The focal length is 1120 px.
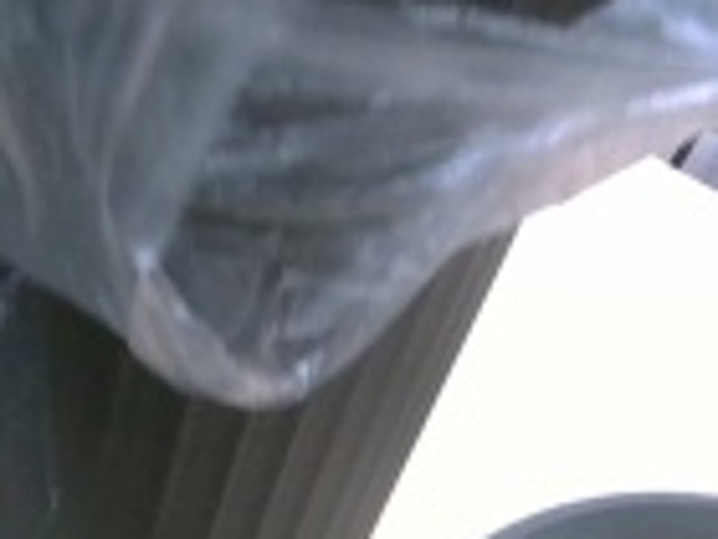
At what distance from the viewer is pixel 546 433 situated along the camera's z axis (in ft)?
1.197

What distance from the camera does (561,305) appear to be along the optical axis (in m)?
0.428

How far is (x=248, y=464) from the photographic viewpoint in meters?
0.146

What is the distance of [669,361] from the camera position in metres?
0.415

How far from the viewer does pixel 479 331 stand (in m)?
0.400

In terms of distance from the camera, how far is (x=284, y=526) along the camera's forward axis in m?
0.164

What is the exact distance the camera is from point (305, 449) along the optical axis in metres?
0.153

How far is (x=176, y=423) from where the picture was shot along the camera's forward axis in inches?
4.61

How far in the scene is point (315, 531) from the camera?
174 mm
